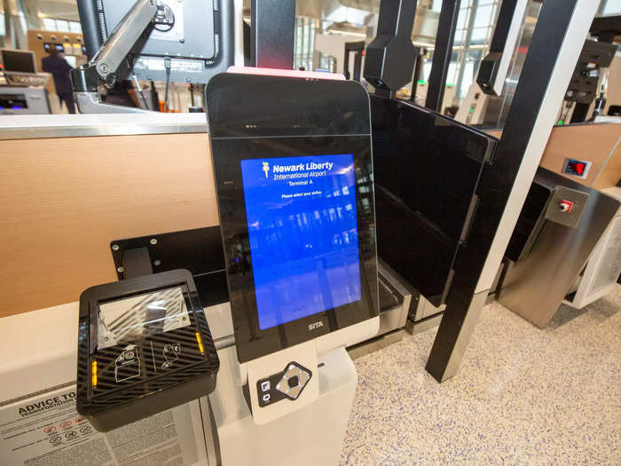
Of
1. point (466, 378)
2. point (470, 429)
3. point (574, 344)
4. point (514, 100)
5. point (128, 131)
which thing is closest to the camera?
point (128, 131)

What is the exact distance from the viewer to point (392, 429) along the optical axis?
102 centimetres

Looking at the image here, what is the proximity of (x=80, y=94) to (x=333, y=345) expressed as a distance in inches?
39.0

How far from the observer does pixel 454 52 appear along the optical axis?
9484 millimetres

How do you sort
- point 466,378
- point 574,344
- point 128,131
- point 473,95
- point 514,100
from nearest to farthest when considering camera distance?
point 128,131 → point 514,100 → point 466,378 → point 574,344 → point 473,95

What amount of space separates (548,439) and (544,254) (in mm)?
910

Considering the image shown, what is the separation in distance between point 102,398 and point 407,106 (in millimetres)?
1180

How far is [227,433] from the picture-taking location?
0.56 m

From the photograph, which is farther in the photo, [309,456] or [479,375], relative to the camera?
[479,375]

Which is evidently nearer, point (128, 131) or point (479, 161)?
point (128, 131)

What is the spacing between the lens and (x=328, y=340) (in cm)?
61

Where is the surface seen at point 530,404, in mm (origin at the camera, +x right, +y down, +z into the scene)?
(803, 624, 1133)

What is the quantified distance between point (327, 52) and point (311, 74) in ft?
18.6

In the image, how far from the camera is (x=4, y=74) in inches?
185

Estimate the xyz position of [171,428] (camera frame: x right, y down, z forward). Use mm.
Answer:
(-323, 455, 724)

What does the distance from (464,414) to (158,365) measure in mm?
1082

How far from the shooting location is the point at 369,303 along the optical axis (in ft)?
2.11

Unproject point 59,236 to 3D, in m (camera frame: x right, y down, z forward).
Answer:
(-0.55, 0.01, 0.68)

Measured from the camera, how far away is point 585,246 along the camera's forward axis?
1.42m

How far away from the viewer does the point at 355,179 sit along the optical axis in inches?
23.3

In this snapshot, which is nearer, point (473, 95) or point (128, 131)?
point (128, 131)

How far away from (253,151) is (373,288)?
363 mm

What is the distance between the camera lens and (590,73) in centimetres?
174
